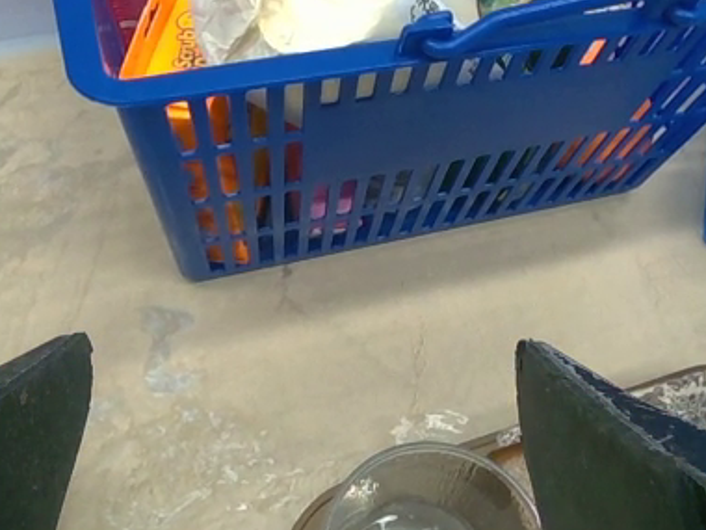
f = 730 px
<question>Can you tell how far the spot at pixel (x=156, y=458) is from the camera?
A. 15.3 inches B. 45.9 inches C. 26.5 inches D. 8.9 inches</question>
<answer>A</answer>
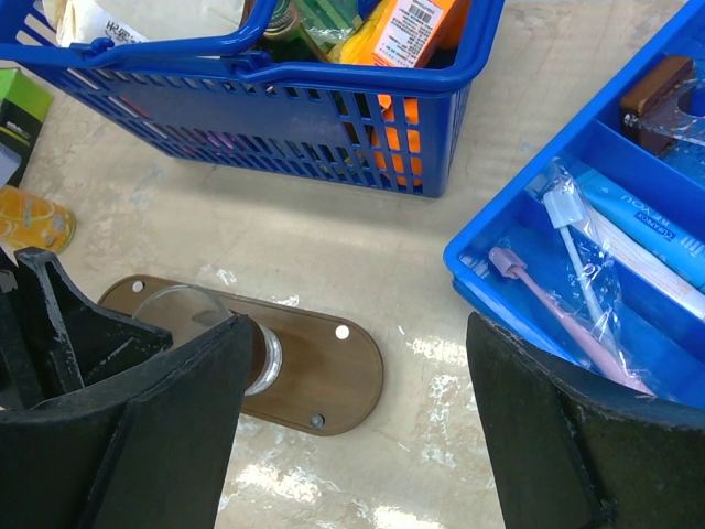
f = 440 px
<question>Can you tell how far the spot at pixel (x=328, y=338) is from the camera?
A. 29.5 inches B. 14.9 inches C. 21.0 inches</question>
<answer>B</answer>
